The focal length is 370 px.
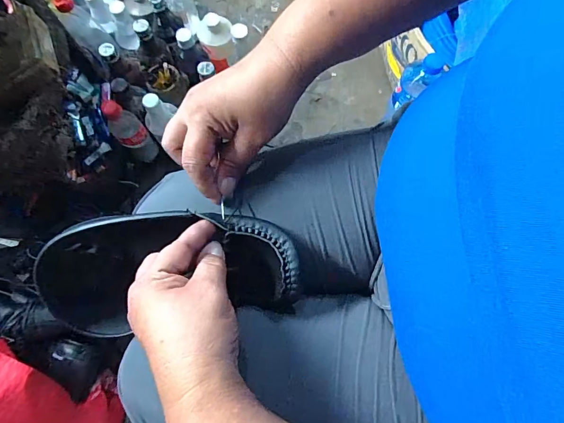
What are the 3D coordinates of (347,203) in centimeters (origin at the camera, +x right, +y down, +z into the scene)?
(5.7, -0.7, 32.6)

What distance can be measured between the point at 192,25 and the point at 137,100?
0.822 ft

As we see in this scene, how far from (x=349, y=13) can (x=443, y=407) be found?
0.875ft

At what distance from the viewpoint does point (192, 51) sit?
72.8 cm

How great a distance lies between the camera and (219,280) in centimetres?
24.7

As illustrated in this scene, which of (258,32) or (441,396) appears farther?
(258,32)

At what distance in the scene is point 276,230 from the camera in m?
0.305

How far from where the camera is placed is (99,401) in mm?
590

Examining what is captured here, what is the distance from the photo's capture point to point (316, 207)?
324mm

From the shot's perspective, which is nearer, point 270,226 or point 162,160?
point 270,226

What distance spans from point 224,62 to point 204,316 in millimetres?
686

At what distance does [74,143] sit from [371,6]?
0.674 m

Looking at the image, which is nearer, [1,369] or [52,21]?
[1,369]

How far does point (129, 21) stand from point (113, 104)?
0.225 metres

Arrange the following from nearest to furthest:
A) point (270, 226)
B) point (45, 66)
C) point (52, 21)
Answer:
1. point (270, 226)
2. point (45, 66)
3. point (52, 21)

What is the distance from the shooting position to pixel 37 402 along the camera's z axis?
439 millimetres

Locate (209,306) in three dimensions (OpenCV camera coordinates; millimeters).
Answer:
(-44, 58, 227)

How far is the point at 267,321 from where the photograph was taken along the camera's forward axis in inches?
12.31

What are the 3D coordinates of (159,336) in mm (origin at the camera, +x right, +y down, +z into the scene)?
(-72, 73, 218)

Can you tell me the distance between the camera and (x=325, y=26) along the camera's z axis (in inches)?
10.29

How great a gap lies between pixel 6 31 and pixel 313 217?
0.522 metres

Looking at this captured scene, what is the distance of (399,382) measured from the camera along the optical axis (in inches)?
10.85

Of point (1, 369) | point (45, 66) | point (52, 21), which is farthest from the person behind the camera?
point (52, 21)
